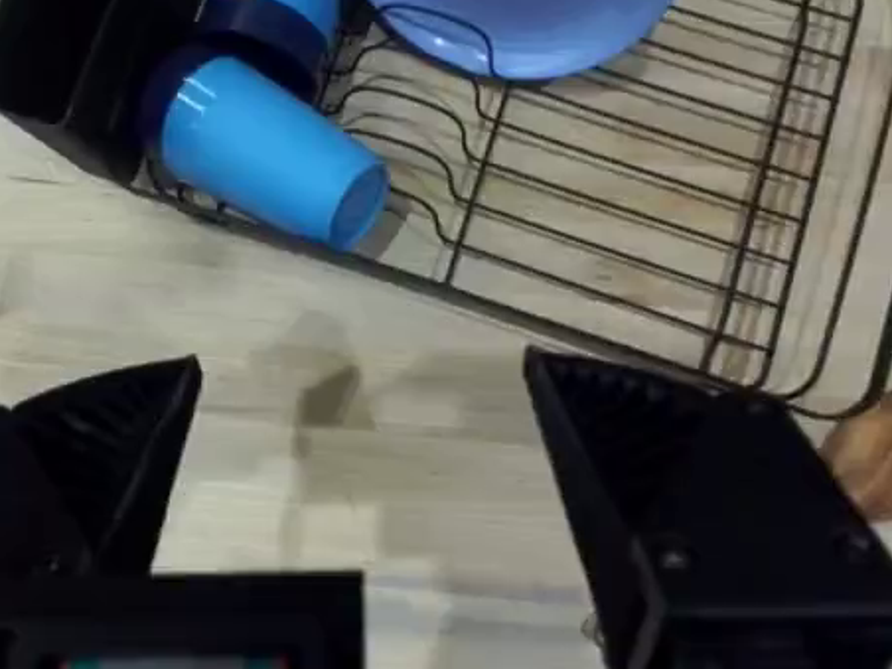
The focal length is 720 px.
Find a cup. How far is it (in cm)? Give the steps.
Position in the image: (239, 139)
Edges: (150, 82), (374, 222)
Size in pixels = sqrt((374 - 150)^2 + (222 - 82)^2) = 264 px
Physical size ≈ 13.6 cm
Distance = focal length * physical size / size in pixels = 720 * 13.6 / 264 = 37.1 cm
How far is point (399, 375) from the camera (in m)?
0.443
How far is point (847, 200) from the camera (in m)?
0.453
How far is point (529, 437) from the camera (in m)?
0.435
